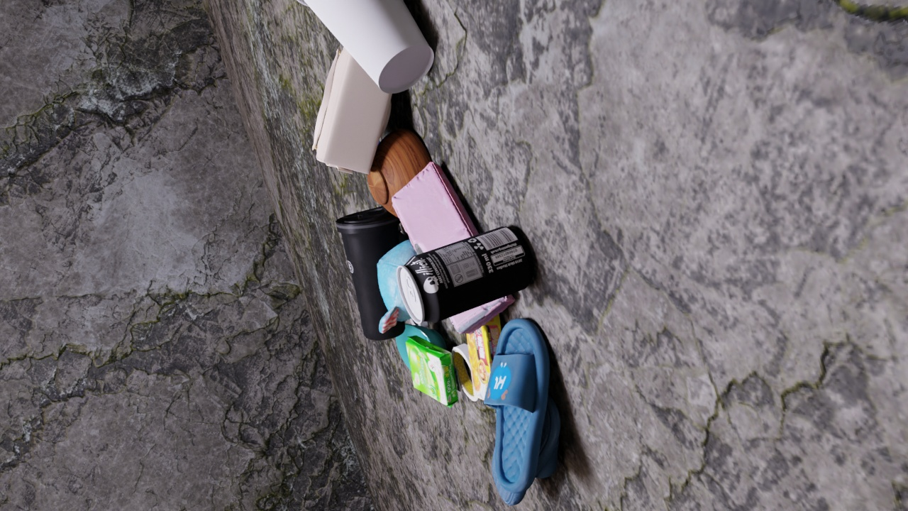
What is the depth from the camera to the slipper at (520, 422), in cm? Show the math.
Edges: (516, 318), (516, 496)
Actual span across the view: about 22.1 cm
Span in the image = 496 - 318 = 178 px
Focal length: about 650 px
Distance = focal length * actual span / span in the image = 650 * 22.1 / 178 = 80.7 cm
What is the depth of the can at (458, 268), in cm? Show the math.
Edges: (401, 298), (533, 250)
Actual span across the view: about 16.3 cm
Span in the image = sqrt((533 - 401)^2 + (298 - 250)^2) = 140 px
Distance = focal length * actual span / span in the image = 650 * 16.3 / 140 = 75.7 cm
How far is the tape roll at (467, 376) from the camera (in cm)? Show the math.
Edges: (459, 344), (473, 401)
Actual span across the view: about 9.6 cm
Span in the image = sqrt((473 - 459)^2 + (401 - 344)^2) = 59 px
Distance = focal length * actual span / span in the image = 650 * 9.6 / 59 = 105.8 cm
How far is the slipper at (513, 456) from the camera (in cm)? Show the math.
Edges: (520, 409), (511, 505)
Actual span across the view: about 13.2 cm
Span in the image = sqrt((520 - 511)^2 + (505 - 409)^2) = 96 px
Distance = focal length * actual span / span in the image = 650 * 13.2 / 96 = 89.4 cm
